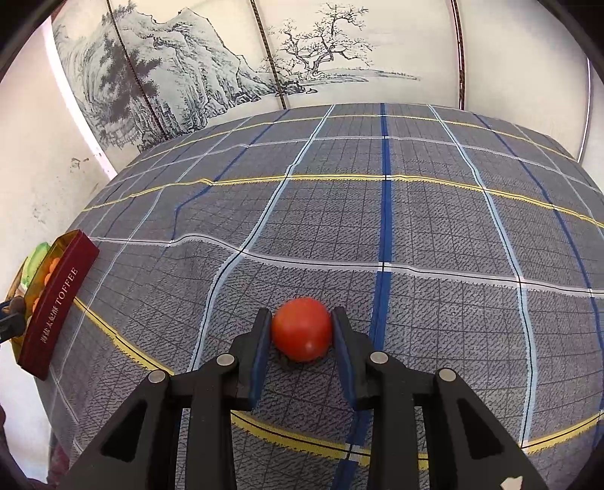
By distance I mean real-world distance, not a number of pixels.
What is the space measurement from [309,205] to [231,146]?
0.847ft

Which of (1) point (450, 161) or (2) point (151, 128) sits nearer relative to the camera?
(1) point (450, 161)

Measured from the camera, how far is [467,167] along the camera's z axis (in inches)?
7.76

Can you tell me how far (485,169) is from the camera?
0.191 metres

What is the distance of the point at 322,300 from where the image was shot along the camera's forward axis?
0.138 meters

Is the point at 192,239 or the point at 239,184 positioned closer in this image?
the point at 192,239

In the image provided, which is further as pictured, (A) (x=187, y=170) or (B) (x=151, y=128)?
(B) (x=151, y=128)

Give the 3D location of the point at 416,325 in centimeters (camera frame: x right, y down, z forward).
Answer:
(6.5, 3.9, 11.3)

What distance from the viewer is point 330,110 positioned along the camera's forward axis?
15.53 inches

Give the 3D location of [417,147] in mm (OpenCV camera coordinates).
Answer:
(144, -135, 238)

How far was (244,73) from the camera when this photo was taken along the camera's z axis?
50.5cm

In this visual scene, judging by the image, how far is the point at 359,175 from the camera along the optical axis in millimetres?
217

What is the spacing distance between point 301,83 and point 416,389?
2.241 ft

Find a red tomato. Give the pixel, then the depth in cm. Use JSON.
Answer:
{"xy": [302, 329], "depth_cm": 10.3}

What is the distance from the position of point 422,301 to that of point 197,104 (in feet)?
2.700

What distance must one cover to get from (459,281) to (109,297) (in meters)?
0.318

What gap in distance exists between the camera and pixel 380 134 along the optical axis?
0.913 feet

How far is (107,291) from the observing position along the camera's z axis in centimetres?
19.5
